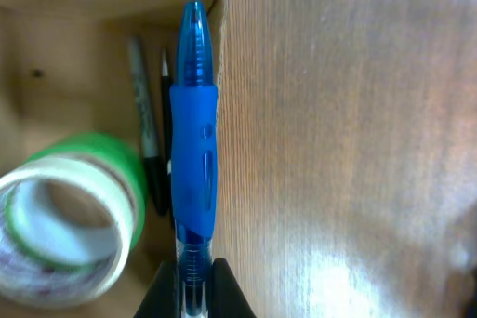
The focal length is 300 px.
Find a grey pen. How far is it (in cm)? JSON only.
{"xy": [154, 167], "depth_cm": 23.4}
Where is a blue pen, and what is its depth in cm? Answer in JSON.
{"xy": [193, 91], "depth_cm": 8.3}
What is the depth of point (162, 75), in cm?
22.1
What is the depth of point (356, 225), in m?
0.28
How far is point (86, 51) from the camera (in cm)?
21.5
